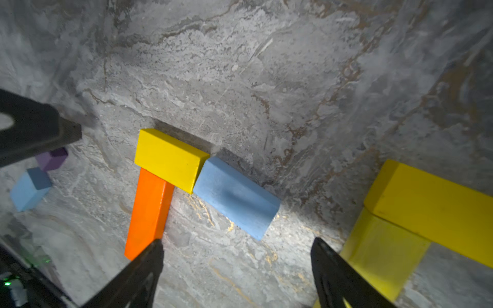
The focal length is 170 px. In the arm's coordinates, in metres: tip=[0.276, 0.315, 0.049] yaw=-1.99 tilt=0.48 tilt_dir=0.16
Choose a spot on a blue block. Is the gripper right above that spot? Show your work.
Blue block: pixel (237, 197)
Spot straight below the gripper: (250, 226)
Offset right in the picture ≈ -0.009 m
Offset up in the picture ≈ 0.018 m
Picture right, in the arm's axes = (cos(yaw), sin(yaw)) = (cos(-1.99), sin(-1.99)) = (-0.407, -0.913)
Picture up, in the arm's axes = (-sin(yaw), cos(yaw)) = (0.913, -0.407)
Move = offset right × picture right + offset up × picture up = -0.009 × (-0.407, -0.913) + 0.018 × (0.913, -0.407) = (0.020, 0.001) m
New position = tip + move = (0.276, 0.315) + (0.020, 0.001) = (0.296, 0.316) m
Length of the move = √(0.020² + 0.001²) = 0.02002 m
Lined up (within 0.02 m)? 0.02002 ≥ 0.02, so no
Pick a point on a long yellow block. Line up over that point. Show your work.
Long yellow block: pixel (435, 208)
Spot straight below the gripper: (250, 226)
Offset right in the picture ≈ 0.096 m
Offset up in the picture ≈ 0.024 m
Picture right, in the arm's axes = (cos(yaw), sin(yaw)) = (cos(-1.99), sin(-1.99)) = (-0.407, -0.913)
Picture up, in the arm's axes = (-sin(yaw), cos(yaw)) = (0.913, -0.407)
Move = offset right × picture right + offset up × picture up = 0.096 × (-0.407, -0.913) + 0.024 × (0.913, -0.407) = (-0.017, -0.097) m
New position = tip + move = (0.276, 0.315) + (-0.017, -0.097) = (0.259, 0.218) m
Length of the move = √((-0.017)² + (-0.097)²) = 0.098 m
Lined up already (within 0.02 m)? 0.098 ≥ 0.02, so no
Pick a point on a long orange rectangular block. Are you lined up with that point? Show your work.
Long orange rectangular block: pixel (154, 189)
Spot straight below the gripper: (250, 226)
Offset right in the picture ≈ -0.083 m
Offset up in the picture ≈ 0.016 m
Picture right, in the arm's axes = (cos(yaw), sin(yaw)) = (cos(-1.99), sin(-1.99)) = (-0.407, -0.913)
Picture up, in the arm's axes = (-sin(yaw), cos(yaw)) = (0.913, -0.407)
Move = offset right × picture right + offset up × picture up = -0.083 × (-0.407, -0.913) + 0.016 × (0.913, -0.407) = (0.048, 0.069) m
New position = tip + move = (0.276, 0.315) + (0.048, 0.069) = (0.324, 0.384) m
Length of the move = √(0.048² + 0.069²) = 0.084 m
Lined up (within 0.02 m)? 0.084 ≥ 0.02, so no
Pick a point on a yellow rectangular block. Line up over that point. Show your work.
Yellow rectangular block: pixel (172, 159)
Spot straight below the gripper: (250, 226)
Offset right in the picture ≈ -0.063 m
Offset up in the picture ≈ 0.040 m
Picture right, in the arm's axes = (cos(yaw), sin(yaw)) = (cos(-1.99), sin(-1.99)) = (-0.407, -0.913)
Picture up, in the arm's axes = (-sin(yaw), cos(yaw)) = (0.913, -0.407)
Move = offset right × picture right + offset up × picture up = -0.063 × (-0.407, -0.913) + 0.040 × (0.913, -0.407) = (0.062, 0.041) m
New position = tip + move = (0.276, 0.315) + (0.062, 0.041) = (0.338, 0.356) m
Length of the move = √(0.062² + 0.041²) = 0.074 m
Lined up already (within 0.02 m)? 0.074 ≥ 0.02, so no
